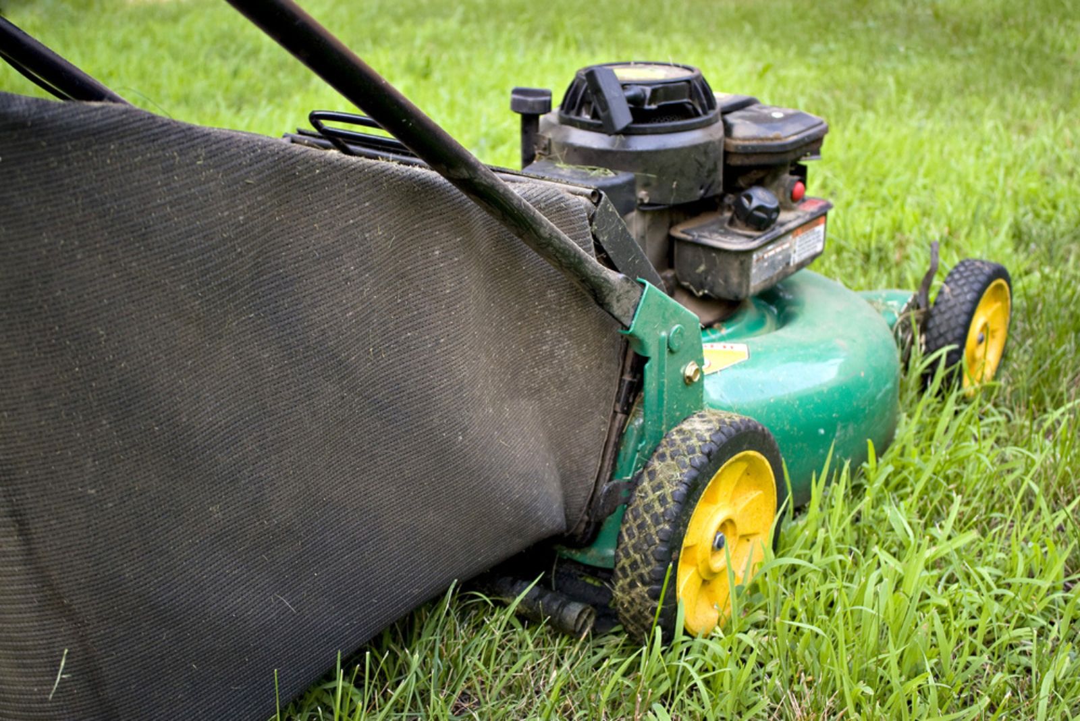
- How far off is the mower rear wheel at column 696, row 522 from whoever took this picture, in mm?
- Around 1542 mm.
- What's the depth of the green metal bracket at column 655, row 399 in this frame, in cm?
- Around 153 cm.
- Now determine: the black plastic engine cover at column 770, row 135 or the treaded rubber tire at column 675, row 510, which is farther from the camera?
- The black plastic engine cover.
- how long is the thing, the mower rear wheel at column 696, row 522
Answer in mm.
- Around 215 mm.
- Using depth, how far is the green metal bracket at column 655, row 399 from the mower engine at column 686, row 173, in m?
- Around 0.31 m.
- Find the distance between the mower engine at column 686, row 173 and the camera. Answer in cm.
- Around 175 cm.
